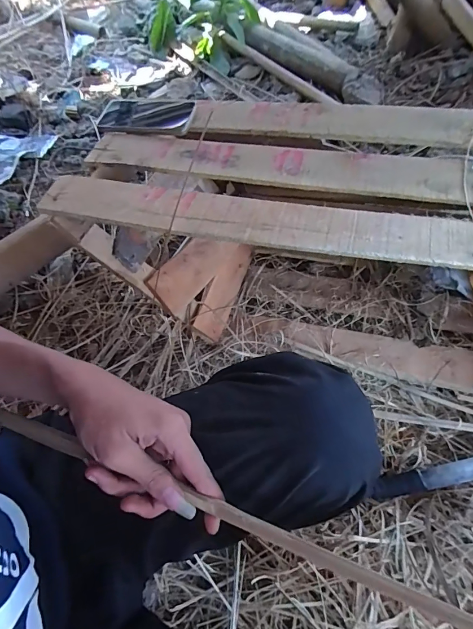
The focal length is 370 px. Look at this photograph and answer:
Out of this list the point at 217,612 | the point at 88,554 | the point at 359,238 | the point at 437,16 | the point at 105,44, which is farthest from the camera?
the point at 105,44

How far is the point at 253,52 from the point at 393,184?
1.005m

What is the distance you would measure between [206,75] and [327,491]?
4.307 ft

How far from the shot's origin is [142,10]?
1416 mm

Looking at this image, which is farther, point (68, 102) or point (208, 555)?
point (68, 102)

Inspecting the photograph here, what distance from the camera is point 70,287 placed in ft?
2.755

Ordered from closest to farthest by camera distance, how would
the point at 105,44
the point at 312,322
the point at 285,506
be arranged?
the point at 285,506 → the point at 312,322 → the point at 105,44

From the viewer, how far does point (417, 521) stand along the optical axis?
548 millimetres

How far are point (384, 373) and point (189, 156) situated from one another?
1.640 feet

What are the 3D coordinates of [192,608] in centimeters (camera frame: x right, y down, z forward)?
(-6.5, 43.8, 53.9)

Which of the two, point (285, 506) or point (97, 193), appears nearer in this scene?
point (285, 506)

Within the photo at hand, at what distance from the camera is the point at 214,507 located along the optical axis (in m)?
0.266

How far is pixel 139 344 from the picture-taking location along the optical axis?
0.757m

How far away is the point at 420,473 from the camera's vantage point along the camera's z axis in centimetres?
58.3

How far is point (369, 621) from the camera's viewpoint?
1.565ft

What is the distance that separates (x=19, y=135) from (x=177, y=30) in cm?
63.8

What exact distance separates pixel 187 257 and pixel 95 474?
458 mm

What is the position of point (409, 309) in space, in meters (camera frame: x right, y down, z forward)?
(0.330, -0.008, 0.704)

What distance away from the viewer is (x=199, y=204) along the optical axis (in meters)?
0.522

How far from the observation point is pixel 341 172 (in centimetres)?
53.2

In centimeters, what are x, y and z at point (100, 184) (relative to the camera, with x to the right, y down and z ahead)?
(-20.0, -19.1, 56.4)

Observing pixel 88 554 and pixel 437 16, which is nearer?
pixel 88 554

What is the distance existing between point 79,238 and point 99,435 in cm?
39.6
